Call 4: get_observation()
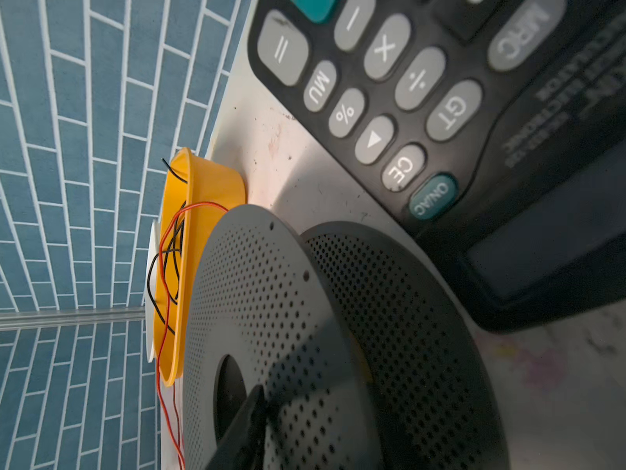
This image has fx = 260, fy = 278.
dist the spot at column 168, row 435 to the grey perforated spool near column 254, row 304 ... 27.4 inches
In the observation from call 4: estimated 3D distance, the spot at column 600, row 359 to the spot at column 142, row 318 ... 41.7 inches
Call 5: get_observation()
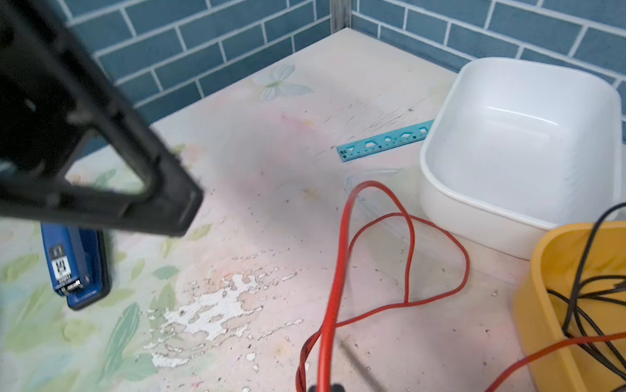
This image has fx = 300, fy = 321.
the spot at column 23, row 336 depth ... 11.2 inches
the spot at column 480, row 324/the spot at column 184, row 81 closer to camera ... the spot at column 480, row 324
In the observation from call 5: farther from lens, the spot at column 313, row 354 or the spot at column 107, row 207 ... the spot at column 313, row 354
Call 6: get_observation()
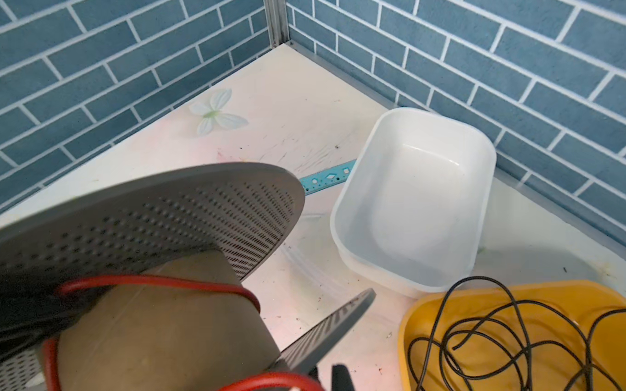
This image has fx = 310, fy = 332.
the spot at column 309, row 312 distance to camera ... 14.5 inches
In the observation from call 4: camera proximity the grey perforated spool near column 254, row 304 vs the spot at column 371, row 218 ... the grey perforated spool near column 254, row 304
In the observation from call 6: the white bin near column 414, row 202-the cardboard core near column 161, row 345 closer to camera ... the cardboard core
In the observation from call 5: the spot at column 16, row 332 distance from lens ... 11.3 inches
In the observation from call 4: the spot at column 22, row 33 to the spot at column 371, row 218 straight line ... 19.3 inches
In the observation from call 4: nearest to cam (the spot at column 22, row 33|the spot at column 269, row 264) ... the spot at column 269, row 264
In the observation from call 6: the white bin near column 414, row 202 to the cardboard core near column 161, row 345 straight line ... 15.3 inches
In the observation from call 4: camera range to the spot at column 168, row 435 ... 23.2 inches
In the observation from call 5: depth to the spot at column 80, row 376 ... 10.0 inches
